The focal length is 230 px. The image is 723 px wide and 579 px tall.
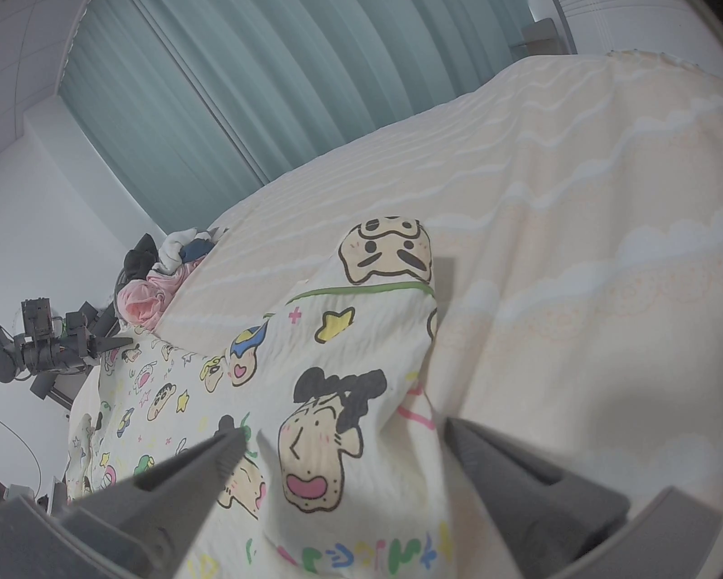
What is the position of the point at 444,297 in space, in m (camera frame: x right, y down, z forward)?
(0.042, 0.004, 0.115)

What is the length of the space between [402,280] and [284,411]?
79 mm

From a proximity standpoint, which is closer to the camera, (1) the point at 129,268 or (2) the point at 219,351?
(2) the point at 219,351

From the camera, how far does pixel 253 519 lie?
71 millimetres

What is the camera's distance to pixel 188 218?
1815mm

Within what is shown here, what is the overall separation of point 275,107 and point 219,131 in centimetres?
44.9

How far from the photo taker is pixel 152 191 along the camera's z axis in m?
1.64

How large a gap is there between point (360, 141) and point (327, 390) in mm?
918

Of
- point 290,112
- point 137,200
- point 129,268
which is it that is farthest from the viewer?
point 137,200

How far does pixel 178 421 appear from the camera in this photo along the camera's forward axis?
146 millimetres

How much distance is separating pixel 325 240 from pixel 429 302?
172 millimetres

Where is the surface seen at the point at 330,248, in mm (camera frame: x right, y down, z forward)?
(-30, -42, 235)

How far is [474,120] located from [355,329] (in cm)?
40.7

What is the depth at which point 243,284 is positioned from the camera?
28.0 centimetres

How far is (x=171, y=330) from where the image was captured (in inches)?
12.04

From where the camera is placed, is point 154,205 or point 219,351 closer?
point 219,351

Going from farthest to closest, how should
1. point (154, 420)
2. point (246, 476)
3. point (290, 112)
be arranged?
point (290, 112), point (154, 420), point (246, 476)

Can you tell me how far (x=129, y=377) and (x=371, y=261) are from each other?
1.527 feet

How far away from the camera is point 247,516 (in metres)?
0.07

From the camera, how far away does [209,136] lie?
1258mm

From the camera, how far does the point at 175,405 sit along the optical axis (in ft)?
0.54

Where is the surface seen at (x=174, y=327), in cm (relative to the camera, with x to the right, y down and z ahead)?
(-30.3, 5.7, 30.8)

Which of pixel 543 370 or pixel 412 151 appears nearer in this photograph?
pixel 543 370
